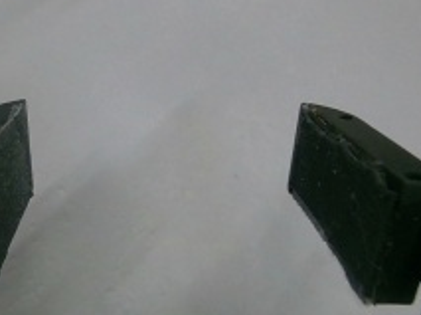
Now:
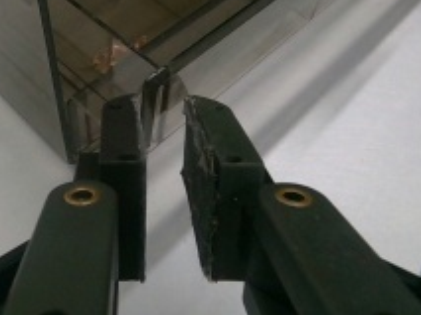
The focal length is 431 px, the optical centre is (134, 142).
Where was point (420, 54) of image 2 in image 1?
out of view
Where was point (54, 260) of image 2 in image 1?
on the gripper
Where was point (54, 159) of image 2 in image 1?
out of view
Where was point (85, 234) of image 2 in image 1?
on the gripper
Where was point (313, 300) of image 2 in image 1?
on the gripper
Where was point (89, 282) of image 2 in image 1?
on the gripper
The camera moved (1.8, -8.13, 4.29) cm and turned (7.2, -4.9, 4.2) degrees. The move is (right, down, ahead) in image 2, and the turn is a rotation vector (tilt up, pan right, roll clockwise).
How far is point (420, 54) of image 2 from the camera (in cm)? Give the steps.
In image 1: out of view, so can't triangulate
Depth ≈ 19.1 cm
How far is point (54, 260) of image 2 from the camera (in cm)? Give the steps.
In image 1: it moves with the camera, so can't triangulate
Depth ≈ 6.0 cm
